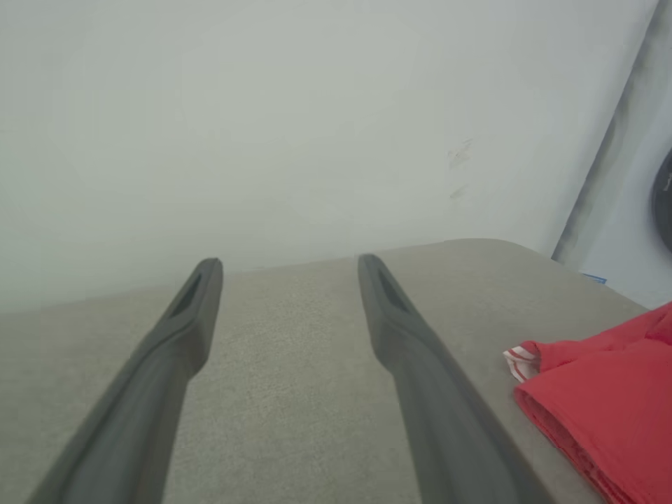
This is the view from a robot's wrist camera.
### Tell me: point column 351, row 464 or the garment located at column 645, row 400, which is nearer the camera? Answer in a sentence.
Between point column 351, row 464 and the garment located at column 645, row 400, the lens is nearest to point column 351, row 464.

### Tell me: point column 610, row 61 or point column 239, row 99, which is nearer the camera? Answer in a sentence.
Between point column 610, row 61 and point column 239, row 99, the lens is nearest to point column 239, row 99.

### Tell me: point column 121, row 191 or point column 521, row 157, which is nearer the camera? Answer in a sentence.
Between point column 121, row 191 and point column 521, row 157, the lens is nearest to point column 121, row 191.

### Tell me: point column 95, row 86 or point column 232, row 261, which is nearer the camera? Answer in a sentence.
Between point column 95, row 86 and point column 232, row 261, the lens is nearest to point column 95, row 86.

